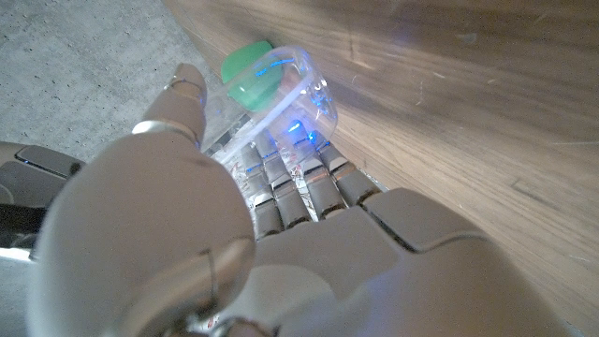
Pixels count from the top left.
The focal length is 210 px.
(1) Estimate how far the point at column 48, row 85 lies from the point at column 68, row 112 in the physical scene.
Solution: Close to 0.076 metres.
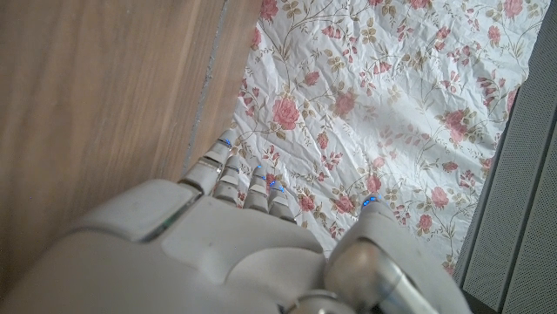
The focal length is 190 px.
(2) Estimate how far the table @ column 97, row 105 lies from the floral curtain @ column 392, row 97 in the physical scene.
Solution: Close to 0.645 metres.
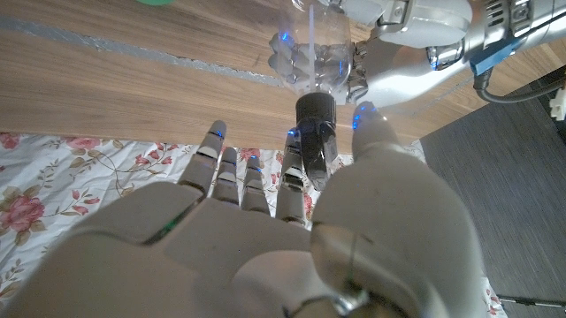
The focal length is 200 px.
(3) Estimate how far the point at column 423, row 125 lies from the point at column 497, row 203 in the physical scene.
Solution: Close to 1.284 metres.
